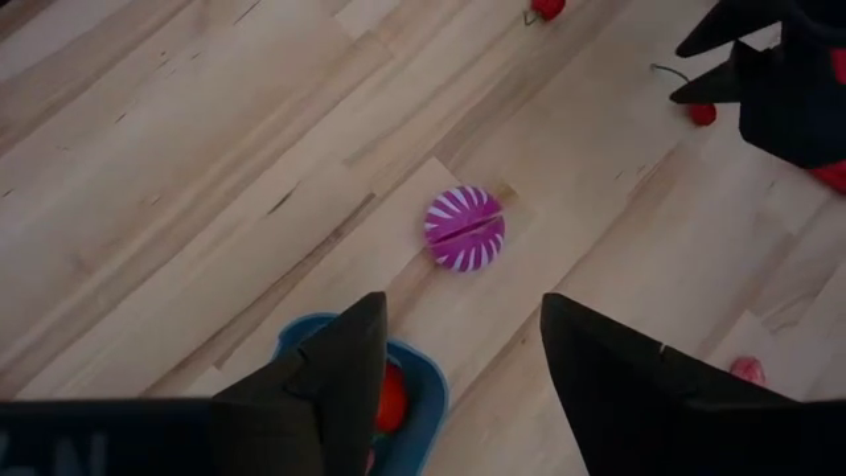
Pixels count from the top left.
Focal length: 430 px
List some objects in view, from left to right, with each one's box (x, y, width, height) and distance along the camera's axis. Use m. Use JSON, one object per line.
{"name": "blue bowl", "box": [274, 313, 174, 163], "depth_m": 0.261}
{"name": "purple striped toy", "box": [424, 186, 81, 86], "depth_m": 0.275}

